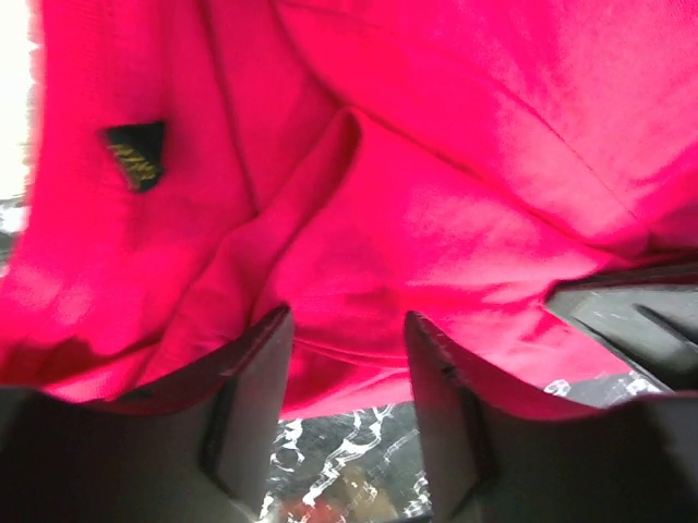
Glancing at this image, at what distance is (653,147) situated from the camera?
0.156 meters

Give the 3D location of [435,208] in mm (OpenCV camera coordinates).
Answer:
(26, -17, 130)

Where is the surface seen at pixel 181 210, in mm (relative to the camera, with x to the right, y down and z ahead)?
(-43, -14, 109)

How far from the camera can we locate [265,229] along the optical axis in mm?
117

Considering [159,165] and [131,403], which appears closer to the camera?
[131,403]

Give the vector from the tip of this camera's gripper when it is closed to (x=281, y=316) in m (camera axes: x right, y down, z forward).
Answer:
(-0.019, -0.004, -0.018)

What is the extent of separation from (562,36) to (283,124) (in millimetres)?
82

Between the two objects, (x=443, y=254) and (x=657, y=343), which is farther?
(x=657, y=343)

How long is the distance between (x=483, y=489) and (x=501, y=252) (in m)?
0.102

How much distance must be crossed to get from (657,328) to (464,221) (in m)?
0.111

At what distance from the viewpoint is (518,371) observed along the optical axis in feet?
0.748

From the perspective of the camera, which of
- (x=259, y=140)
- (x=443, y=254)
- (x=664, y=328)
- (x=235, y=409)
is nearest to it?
(x=235, y=409)

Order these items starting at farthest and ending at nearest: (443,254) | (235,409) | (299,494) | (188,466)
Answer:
(299,494), (443,254), (235,409), (188,466)

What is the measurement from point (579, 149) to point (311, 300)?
10.6 centimetres

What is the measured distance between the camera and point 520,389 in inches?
3.15

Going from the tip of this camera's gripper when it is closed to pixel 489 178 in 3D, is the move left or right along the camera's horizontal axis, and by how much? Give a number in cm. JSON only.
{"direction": "right", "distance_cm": 4.7}

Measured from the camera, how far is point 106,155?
0.094 metres

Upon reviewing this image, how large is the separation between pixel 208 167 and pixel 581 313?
0.168m

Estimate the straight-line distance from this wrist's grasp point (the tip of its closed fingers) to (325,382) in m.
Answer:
0.029

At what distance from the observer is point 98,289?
0.366 ft

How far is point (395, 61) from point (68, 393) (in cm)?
12.7

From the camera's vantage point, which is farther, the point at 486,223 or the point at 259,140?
the point at 486,223

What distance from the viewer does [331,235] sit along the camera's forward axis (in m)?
0.123

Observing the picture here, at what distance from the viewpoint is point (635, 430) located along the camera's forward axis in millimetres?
36

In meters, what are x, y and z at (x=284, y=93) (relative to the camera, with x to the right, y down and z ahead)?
(-0.016, -0.042, 0.102)

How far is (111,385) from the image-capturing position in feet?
0.419

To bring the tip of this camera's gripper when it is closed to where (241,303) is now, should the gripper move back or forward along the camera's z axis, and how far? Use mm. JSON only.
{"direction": "back", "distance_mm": 21}
